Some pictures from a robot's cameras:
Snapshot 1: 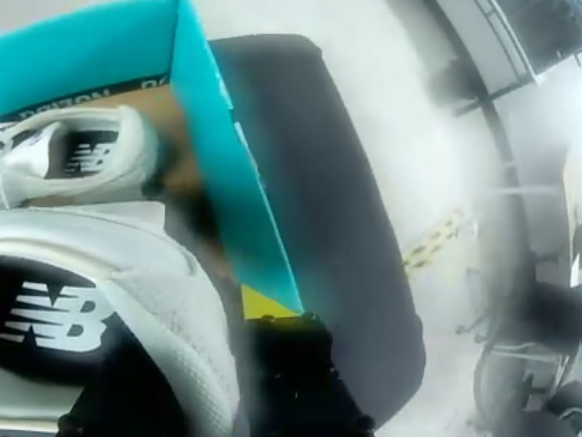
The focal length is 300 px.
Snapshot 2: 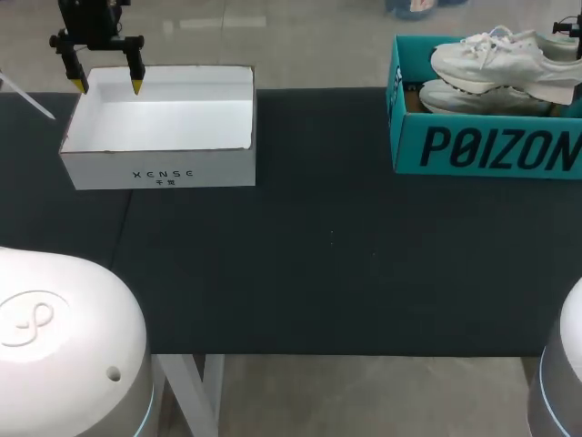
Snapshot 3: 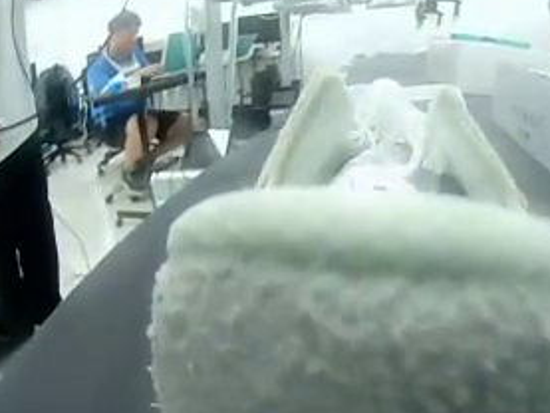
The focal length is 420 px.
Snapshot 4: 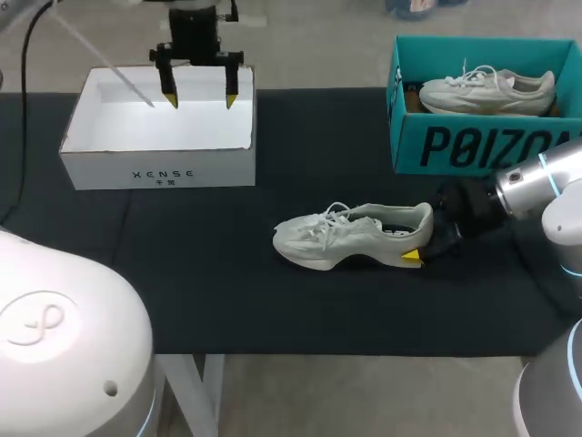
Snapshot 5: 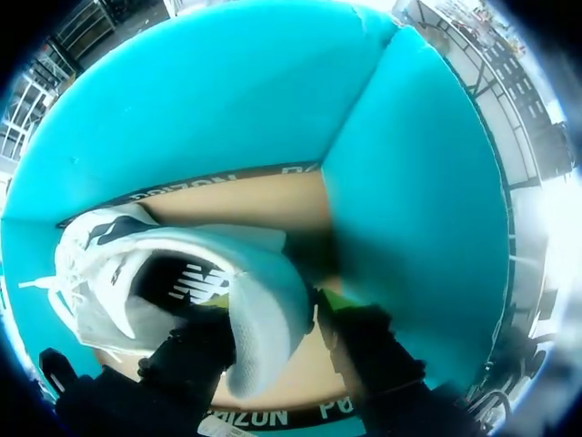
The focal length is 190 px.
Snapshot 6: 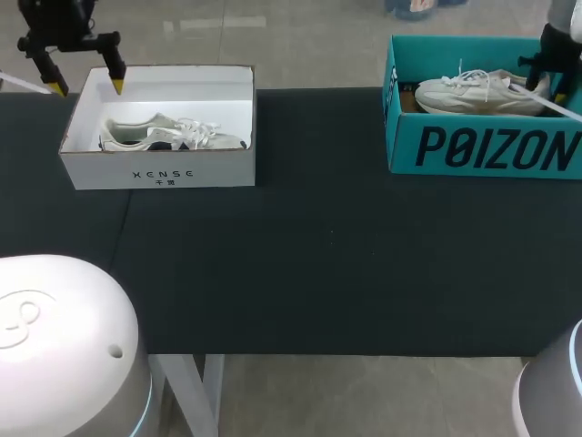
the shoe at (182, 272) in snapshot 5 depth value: 0.12 metres
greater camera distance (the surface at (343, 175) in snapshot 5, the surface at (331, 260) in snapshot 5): The surface at (331, 260) in snapshot 5
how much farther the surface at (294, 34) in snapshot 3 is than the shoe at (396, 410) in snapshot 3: 3.64 metres
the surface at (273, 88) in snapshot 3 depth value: 3.82 metres
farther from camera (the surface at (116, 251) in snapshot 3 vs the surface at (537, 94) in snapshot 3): The surface at (537, 94) in snapshot 3
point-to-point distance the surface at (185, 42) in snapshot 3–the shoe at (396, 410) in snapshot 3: 2.29 metres
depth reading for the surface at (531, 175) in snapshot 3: 0.37 metres
